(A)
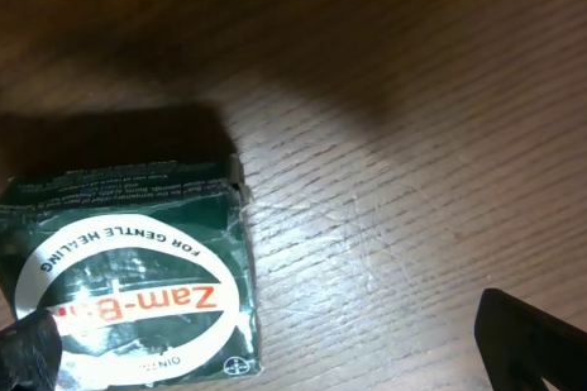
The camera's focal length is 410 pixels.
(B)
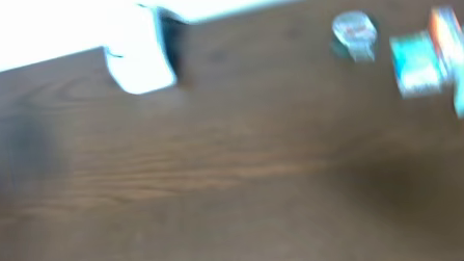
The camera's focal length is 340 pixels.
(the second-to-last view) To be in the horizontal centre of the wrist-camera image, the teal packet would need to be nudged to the right.
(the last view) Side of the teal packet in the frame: right.
